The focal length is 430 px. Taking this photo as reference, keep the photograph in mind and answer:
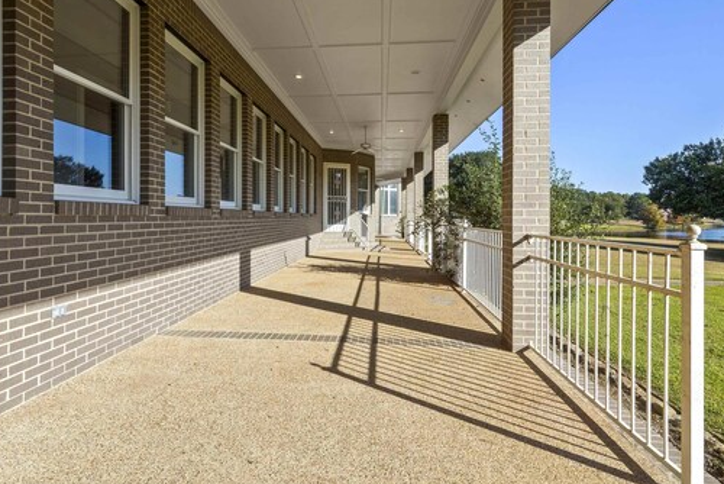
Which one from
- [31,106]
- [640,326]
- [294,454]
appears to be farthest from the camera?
[640,326]

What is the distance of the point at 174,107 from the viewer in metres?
4.61

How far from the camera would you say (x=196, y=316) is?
464cm

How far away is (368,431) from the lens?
2296 millimetres

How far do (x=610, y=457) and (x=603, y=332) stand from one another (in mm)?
4275

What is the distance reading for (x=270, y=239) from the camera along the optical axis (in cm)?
791

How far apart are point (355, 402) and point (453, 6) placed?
14.1ft

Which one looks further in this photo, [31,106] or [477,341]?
[477,341]

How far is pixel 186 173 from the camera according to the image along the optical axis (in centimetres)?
492

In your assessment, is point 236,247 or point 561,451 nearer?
point 561,451

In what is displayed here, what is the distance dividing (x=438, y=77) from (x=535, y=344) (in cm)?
510

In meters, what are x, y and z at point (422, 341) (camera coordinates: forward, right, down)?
(3.87, 0.53, 0.87)

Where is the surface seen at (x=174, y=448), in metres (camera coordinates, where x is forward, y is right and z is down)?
(2.10, -0.91, 0.99)

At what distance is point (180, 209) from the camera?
4.35 meters

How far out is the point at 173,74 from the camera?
15.0 feet

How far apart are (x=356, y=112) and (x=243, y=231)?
4.80 m

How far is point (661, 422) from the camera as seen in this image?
2.69 metres

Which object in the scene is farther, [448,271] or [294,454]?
[448,271]

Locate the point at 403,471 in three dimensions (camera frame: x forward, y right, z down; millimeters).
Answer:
(1962, 180, 1014)

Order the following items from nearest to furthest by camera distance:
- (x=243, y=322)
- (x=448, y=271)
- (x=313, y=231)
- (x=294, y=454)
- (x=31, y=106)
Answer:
(x=294, y=454) → (x=31, y=106) → (x=243, y=322) → (x=448, y=271) → (x=313, y=231)

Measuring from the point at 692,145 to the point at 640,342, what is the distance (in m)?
30.3

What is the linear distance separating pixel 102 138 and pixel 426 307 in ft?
12.6

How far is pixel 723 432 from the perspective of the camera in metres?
2.57
